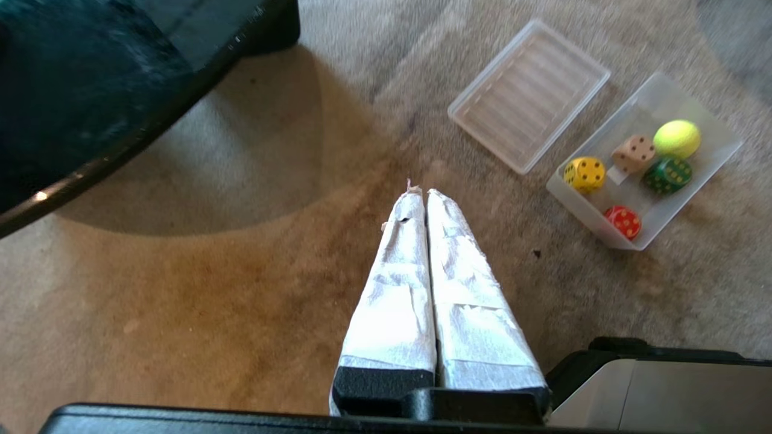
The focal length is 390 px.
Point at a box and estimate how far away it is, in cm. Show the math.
Pixel: (718, 150)
Endpoints: (584, 225), (700, 102)
Apparent size = sqrt((700 - 584)^2 + (225 - 102)^2) = 169 px
Real size ≈ 27.8 cm
Depth = focal length * real size / apparent size = 390 * 27.8 / 169 = 64.2 cm
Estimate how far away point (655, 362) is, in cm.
40.7
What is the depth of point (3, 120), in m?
0.260
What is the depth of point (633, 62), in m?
0.751
